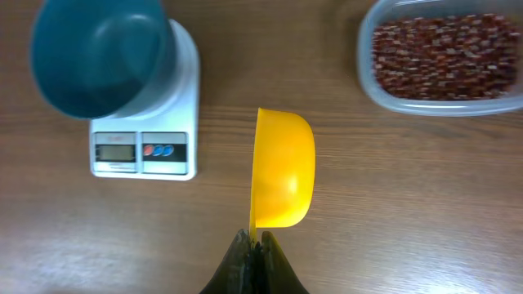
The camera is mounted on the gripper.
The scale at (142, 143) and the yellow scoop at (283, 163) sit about 30.2 centimetres from each other.
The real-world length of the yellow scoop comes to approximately 4.6 centimetres.
